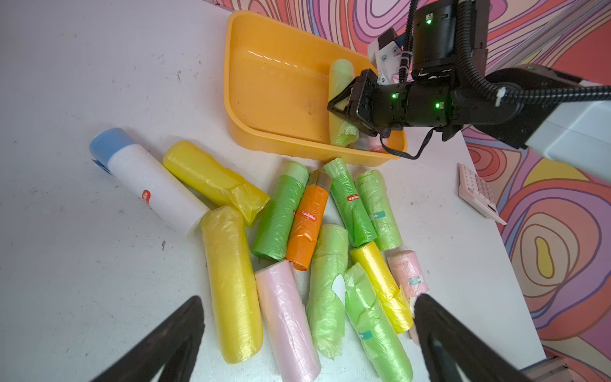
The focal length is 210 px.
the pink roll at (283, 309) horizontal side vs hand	Left.
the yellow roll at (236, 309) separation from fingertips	18 centimetres.
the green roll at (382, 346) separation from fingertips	27 centimetres.
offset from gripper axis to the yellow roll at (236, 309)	Left by 8 centimetres, down by 13 centimetres.
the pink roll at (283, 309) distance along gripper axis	11 centimetres.
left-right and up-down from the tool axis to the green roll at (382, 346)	Right by 10 centimetres, down by 23 centimetres.
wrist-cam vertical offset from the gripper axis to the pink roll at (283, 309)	Down by 15 centimetres.
